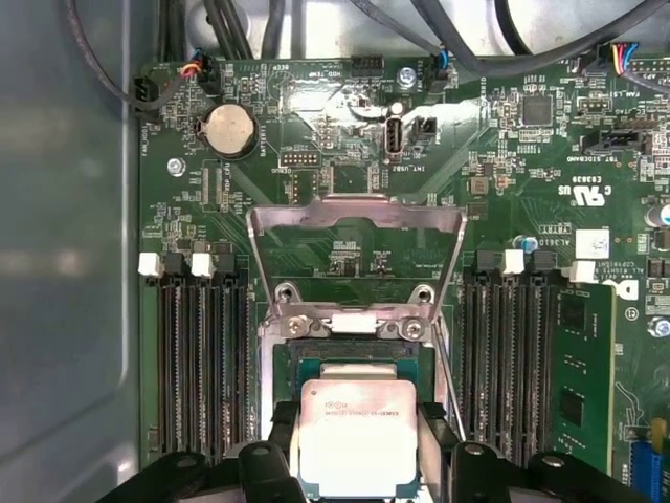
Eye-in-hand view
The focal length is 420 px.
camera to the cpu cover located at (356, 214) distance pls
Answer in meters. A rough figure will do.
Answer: 0.17 m.
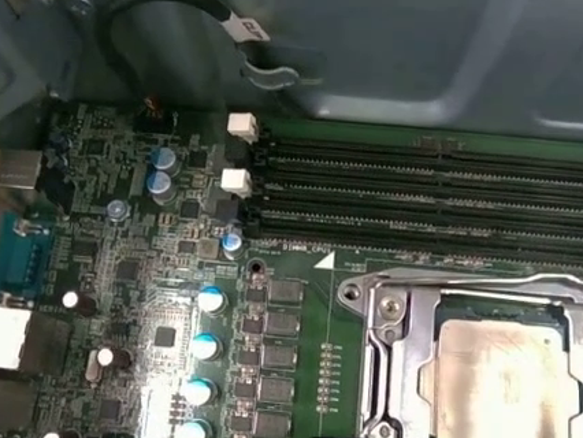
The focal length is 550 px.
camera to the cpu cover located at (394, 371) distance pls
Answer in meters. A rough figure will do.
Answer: 0.16 m.
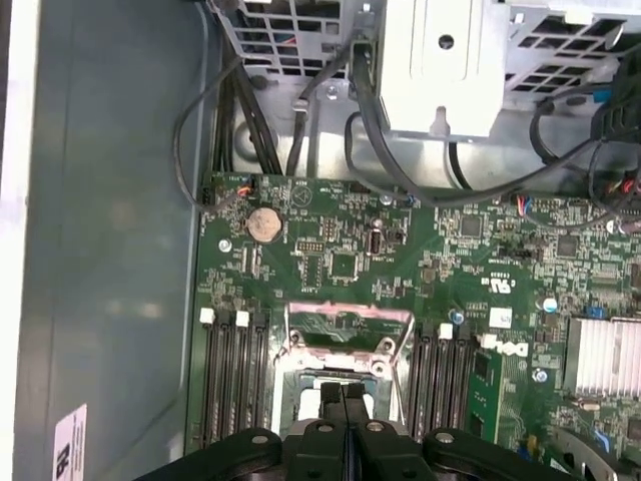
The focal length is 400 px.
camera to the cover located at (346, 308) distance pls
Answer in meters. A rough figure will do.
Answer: 0.24 m.
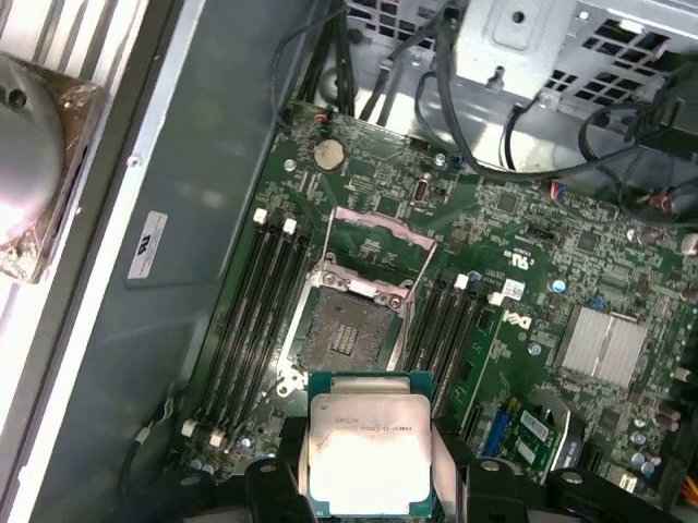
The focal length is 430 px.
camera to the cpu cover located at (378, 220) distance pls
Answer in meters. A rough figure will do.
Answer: 0.29 m.
